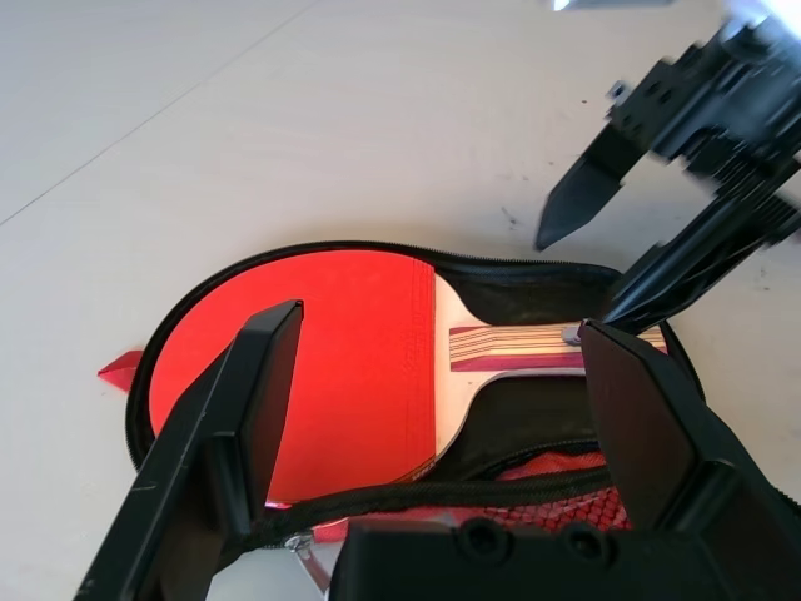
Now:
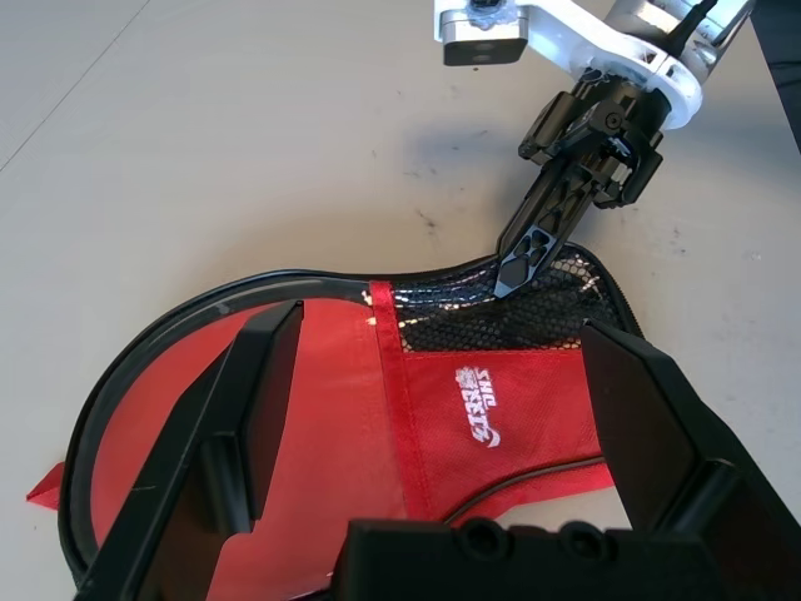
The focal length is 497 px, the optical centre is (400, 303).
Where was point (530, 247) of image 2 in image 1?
moved
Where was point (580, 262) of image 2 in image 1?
moved
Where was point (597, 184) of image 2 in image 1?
moved
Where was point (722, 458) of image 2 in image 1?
on the gripper
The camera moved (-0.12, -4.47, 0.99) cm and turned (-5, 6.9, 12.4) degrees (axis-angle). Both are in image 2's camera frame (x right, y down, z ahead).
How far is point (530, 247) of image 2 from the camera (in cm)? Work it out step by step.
Match in image 1: it moved, so can't triangulate
Depth by eye ~ 25.2 cm
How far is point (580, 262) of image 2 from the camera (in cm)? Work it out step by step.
Match in image 1: it moved, so can't triangulate
Depth by eye ~ 26.7 cm
